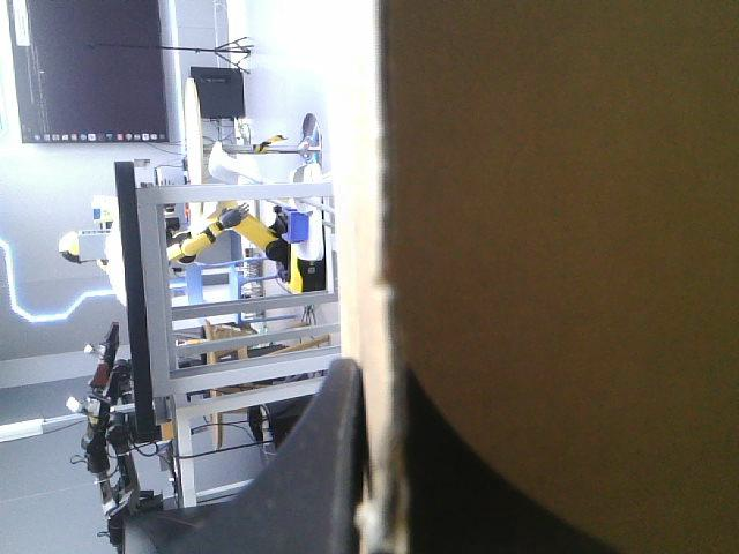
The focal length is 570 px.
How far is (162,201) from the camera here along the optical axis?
1493mm

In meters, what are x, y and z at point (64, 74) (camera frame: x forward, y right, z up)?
(4.253, -2.217, 1.286)

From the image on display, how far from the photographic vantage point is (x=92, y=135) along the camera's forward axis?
436.7 centimetres

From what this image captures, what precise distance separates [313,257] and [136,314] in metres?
1.306

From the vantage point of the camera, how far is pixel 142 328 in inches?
57.46

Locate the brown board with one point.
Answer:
(554,231)

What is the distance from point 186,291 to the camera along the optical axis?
3.636 m

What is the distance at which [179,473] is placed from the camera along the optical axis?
1679 mm

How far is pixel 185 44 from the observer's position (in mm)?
4605

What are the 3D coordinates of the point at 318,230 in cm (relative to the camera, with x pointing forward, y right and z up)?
(266.3, -22.0, 8.6)

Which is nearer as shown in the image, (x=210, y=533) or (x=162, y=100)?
(x=210, y=533)

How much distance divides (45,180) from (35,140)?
0.976 feet

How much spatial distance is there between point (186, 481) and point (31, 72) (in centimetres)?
368.2

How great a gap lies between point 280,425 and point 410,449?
257.2cm

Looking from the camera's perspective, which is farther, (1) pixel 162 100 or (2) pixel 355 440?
(1) pixel 162 100

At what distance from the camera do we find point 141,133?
451.5cm

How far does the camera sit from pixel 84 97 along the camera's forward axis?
170.22 inches

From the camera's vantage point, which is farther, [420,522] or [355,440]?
[355,440]
